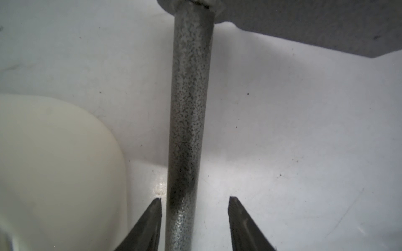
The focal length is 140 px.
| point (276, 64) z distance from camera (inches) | 4 |
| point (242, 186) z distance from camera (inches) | 5 |
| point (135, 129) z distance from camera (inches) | 4 |
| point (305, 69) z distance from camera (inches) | 4 |
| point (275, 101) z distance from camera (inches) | 4 |
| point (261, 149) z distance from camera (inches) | 5 |
